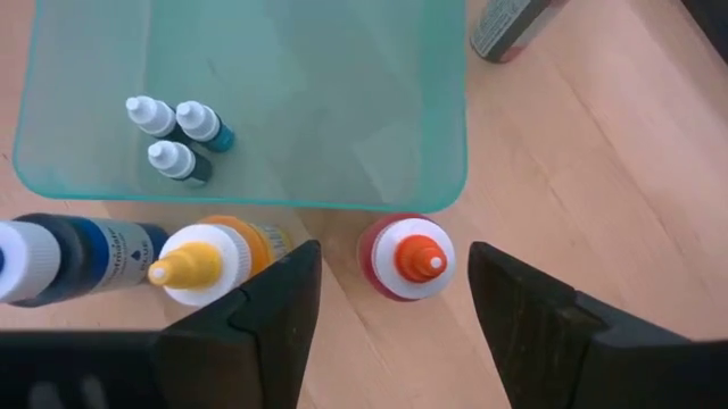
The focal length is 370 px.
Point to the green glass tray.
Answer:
[340, 102]

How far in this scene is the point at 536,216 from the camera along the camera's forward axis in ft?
0.740

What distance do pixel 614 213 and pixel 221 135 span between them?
238 mm

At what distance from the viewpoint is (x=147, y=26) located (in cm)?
23.2

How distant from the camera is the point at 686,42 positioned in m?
0.244

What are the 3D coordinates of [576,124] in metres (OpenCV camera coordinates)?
(0.135, -0.050, 0.234)

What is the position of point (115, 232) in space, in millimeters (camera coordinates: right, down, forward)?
(-110, 13, 165)

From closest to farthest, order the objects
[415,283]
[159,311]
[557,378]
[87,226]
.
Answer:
[557,378] → [415,283] → [87,226] → [159,311]

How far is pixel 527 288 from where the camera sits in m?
0.078

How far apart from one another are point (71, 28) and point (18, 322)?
0.176 meters

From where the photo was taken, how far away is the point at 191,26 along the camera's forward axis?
23.3cm

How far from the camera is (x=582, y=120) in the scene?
235 mm

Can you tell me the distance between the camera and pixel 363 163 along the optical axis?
0.226 meters

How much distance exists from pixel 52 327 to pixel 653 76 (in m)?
0.401

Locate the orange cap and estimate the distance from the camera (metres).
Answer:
(406, 260), 0.123 metres

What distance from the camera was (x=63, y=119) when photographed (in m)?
0.221

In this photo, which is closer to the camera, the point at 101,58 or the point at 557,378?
the point at 557,378

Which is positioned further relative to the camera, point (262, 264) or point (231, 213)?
point (231, 213)

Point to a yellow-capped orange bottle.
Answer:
(211, 260)

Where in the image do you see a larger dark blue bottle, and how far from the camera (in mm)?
(68, 260), 135 mm

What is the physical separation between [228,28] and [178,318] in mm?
178
